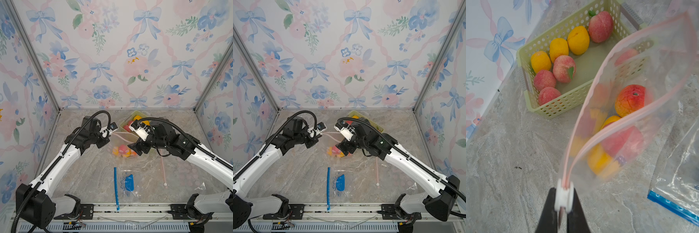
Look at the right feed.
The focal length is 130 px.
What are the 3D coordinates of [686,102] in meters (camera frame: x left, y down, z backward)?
(-0.212, -0.027, -0.311)

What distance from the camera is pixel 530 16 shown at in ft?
1.62

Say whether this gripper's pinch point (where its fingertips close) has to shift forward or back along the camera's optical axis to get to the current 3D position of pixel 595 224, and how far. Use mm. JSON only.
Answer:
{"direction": "forward", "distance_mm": 169}

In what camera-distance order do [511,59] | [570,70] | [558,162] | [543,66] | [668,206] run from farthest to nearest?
1. [511,59]
2. [543,66]
3. [570,70]
4. [558,162]
5. [668,206]

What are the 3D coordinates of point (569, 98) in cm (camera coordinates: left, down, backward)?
(3.2, -3.9, -30.4)

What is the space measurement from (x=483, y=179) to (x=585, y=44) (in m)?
0.47

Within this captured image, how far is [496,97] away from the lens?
431 mm

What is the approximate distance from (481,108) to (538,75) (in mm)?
276

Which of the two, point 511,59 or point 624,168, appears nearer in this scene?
point 624,168

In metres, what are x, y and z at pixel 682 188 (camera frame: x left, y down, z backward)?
(-0.175, 0.120, -0.262)

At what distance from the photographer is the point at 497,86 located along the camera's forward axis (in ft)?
1.50

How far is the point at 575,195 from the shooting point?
83 millimetres

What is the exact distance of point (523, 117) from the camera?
379 millimetres

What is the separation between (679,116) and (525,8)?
58.3cm

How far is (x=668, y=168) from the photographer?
10.86 inches

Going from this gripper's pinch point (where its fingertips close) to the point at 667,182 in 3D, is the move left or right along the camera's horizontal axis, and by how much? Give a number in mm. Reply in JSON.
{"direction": "right", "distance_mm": 169}

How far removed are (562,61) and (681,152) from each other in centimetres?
31.5

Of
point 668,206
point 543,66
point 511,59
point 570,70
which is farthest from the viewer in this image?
point 511,59

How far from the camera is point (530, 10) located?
485mm

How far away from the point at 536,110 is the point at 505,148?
17.8 cm

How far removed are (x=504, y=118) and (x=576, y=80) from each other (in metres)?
0.26

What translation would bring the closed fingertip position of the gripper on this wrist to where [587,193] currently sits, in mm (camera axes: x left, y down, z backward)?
(-24, 100, -186)

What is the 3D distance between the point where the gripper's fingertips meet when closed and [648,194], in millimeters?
236

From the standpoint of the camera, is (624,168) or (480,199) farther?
(480,199)

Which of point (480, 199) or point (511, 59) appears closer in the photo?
point (480, 199)

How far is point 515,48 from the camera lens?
0.48m

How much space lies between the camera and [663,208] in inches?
10.09
